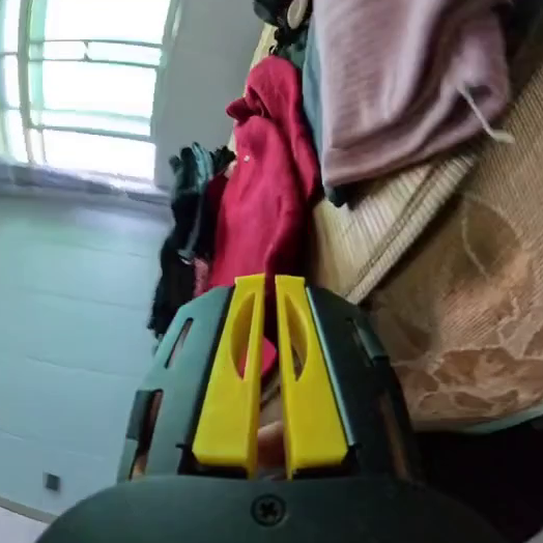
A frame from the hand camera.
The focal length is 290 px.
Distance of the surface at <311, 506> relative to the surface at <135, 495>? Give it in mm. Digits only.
35
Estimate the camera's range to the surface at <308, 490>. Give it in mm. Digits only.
45
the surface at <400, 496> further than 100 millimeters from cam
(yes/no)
No
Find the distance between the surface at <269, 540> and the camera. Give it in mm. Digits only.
37
